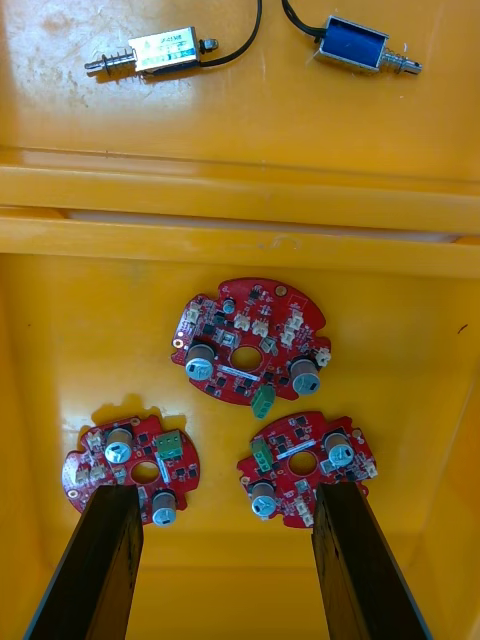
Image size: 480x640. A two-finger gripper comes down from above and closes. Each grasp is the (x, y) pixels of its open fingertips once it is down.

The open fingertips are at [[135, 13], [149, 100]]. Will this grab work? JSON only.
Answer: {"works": true}

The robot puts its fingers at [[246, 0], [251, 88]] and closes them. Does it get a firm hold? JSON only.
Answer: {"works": false, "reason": "misses"}

